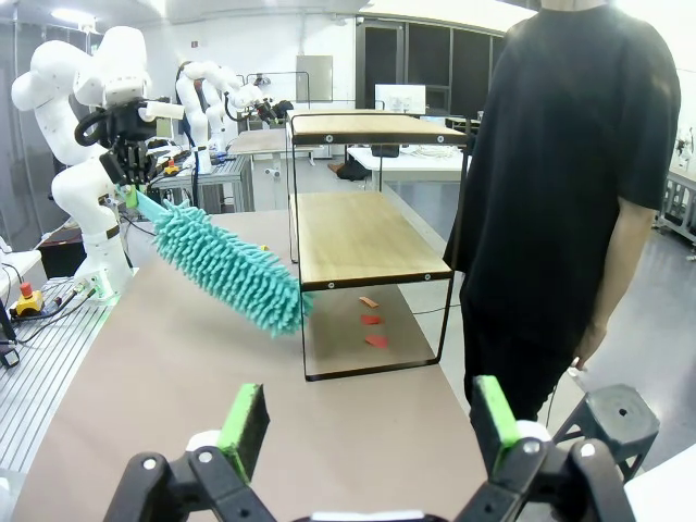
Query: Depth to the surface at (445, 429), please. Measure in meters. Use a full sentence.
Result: In this image, the depth of the surface at (445, 429) is roughly 0.443 meters.
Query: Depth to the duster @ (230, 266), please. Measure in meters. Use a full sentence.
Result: In this image, the depth of the duster @ (230, 266) is roughly 0.536 meters.
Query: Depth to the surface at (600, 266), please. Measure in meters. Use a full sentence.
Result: In this image, the depth of the surface at (600, 266) is roughly 0.519 meters.
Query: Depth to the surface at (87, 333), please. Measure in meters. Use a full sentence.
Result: In this image, the depth of the surface at (87, 333) is roughly 0.908 meters.
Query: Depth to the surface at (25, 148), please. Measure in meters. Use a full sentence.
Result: In this image, the depth of the surface at (25, 148) is roughly 3.274 meters.
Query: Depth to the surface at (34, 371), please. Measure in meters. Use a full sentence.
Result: In this image, the depth of the surface at (34, 371) is roughly 0.762 meters.
